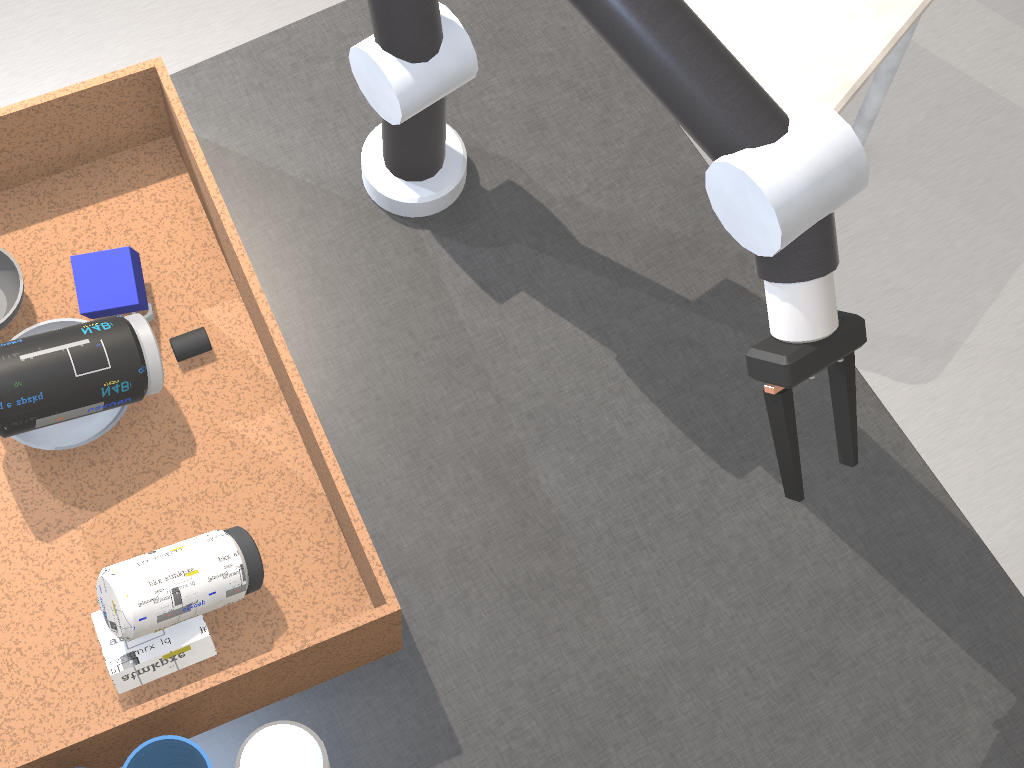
**Tell me how far into the scene the jar seen at 77,372 sits, measured from the camera. Give it in metres.**
1.42

**Where along the depth axis is the block seen at 109,282, counting from the camera? Give it in metres.**
1.52

**Guess how far the cylinder seen at 190,344 is from the lens. Give it in metres.**
1.54

